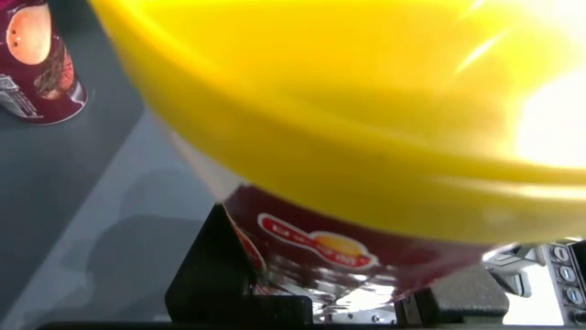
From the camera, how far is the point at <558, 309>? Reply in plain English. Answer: From the viewpoint of this photo, the point at <558, 309> is 398 millimetres away.
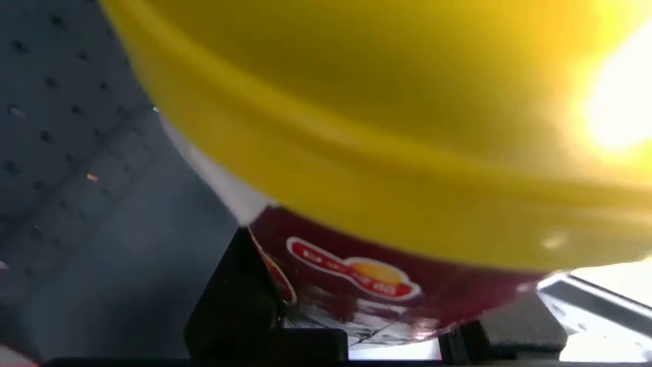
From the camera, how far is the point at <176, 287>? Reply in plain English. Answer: From the viewpoint of this photo, the point at <176, 287> is 245 millimetres away.
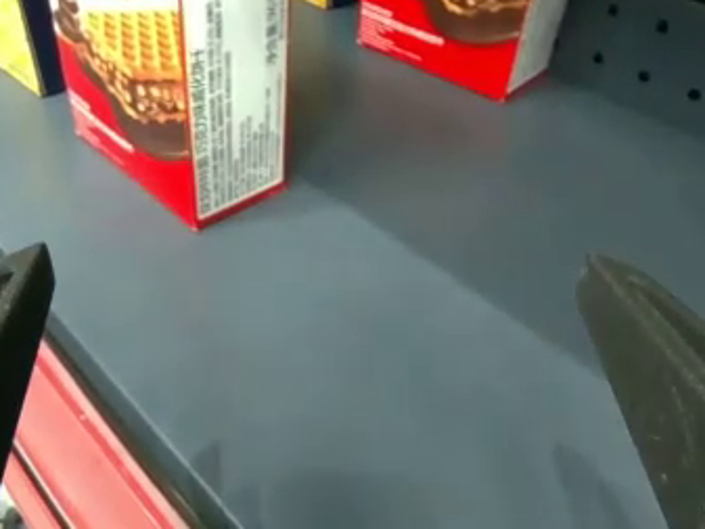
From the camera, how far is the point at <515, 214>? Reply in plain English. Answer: From the viewpoint of this photo, the point at <515, 214> is 292 millimetres away.
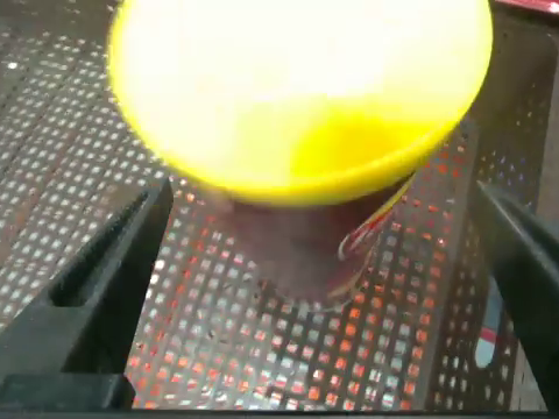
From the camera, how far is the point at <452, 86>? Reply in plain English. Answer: From the viewpoint of this photo, the point at <452, 86> is 76 millimetres away.
